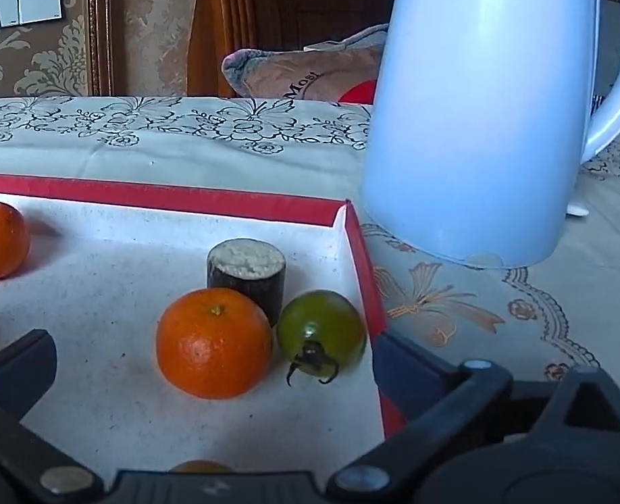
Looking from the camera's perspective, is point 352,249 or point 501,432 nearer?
point 501,432

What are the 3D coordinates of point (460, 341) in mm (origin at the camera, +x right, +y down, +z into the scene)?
(73, 43, 232)

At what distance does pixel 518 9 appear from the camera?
236mm

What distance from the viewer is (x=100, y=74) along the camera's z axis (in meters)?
0.931

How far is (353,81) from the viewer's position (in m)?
1.000

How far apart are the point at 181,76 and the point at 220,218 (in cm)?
101.3

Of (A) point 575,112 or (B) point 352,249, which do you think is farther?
(A) point 575,112

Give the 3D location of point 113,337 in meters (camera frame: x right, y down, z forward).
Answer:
(-0.083, 0.038, 0.202)

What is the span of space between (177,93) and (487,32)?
1.046 meters

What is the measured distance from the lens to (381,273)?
27.4 cm

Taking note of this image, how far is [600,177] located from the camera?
1.492ft

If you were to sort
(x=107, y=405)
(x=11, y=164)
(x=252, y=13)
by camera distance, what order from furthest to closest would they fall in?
(x=252, y=13)
(x=11, y=164)
(x=107, y=405)

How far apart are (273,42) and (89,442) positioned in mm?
1147

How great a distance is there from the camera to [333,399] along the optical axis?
0.194 metres

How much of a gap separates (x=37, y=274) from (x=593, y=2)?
1.156 ft

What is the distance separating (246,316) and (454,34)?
193mm

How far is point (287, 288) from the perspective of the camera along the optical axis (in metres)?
0.248

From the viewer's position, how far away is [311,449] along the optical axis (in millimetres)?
173

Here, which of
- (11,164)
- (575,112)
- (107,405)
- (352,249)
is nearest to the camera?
(107,405)

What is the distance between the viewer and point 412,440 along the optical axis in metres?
0.070

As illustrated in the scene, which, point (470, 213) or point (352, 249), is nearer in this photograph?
point (352, 249)

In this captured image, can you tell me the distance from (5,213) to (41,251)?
3.4 centimetres

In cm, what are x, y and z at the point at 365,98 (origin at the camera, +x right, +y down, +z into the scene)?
(11.2, -29.0, 93.8)
